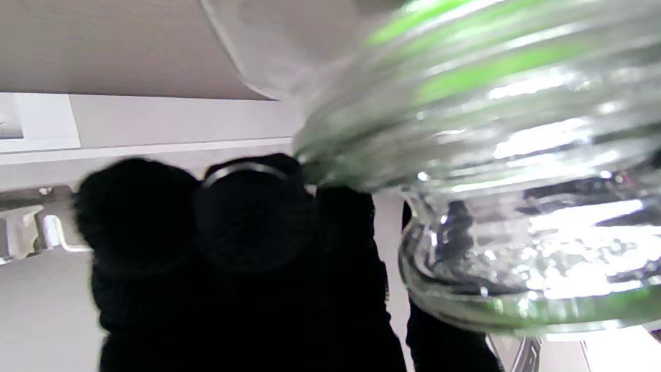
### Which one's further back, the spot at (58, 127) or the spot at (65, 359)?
The spot at (58, 127)

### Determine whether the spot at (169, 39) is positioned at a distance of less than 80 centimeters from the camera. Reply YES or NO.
YES

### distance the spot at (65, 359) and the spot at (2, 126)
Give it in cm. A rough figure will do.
20 centimeters

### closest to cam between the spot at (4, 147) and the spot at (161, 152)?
The spot at (4, 147)

